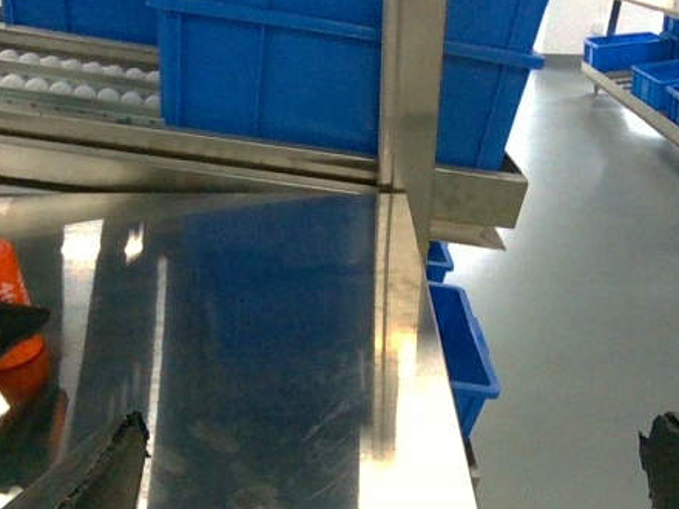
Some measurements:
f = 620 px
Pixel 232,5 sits 75.2 cm from the camera.
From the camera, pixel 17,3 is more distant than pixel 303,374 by 74.4 cm.
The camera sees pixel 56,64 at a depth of 110.9 cm.
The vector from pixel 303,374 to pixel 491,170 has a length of 49.2 cm.
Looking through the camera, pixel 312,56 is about 78.2 cm away.
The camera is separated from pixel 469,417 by 107.8 cm.
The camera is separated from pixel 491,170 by 83.7 cm.
